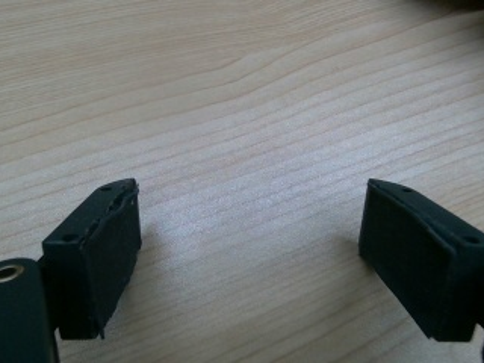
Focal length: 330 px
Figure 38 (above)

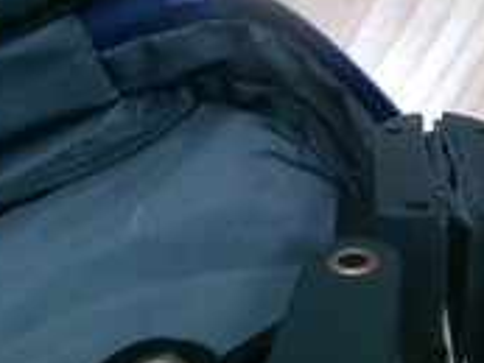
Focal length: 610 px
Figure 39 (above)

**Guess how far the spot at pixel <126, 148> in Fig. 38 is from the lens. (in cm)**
12.3 centimeters

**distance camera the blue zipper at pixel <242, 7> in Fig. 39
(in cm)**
17.0 centimeters

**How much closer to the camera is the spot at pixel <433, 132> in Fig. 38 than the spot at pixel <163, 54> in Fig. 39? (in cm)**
3.5 centimeters

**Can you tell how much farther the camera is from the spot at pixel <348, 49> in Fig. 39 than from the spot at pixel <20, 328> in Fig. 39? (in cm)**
4.2 centimeters

